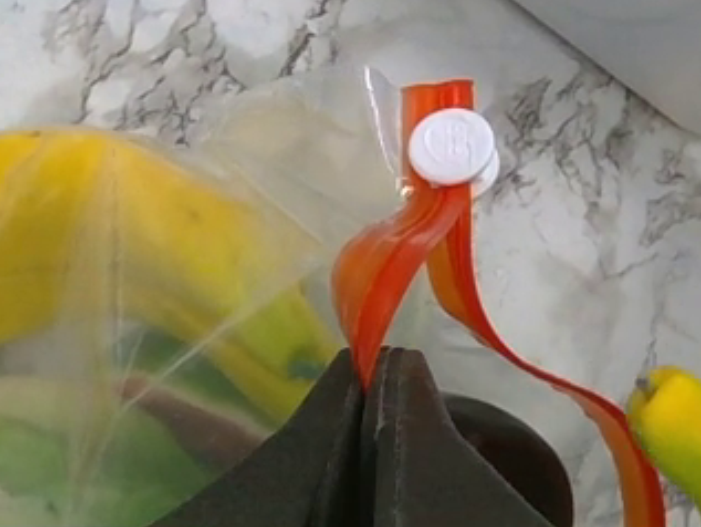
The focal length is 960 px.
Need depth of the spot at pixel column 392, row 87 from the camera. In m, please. 0.453
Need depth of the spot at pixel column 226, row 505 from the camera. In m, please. 0.086
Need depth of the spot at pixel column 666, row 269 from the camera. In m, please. 0.489
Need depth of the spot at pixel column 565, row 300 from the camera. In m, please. 0.460
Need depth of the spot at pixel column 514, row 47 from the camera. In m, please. 0.501
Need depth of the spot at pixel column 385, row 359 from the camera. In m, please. 0.136
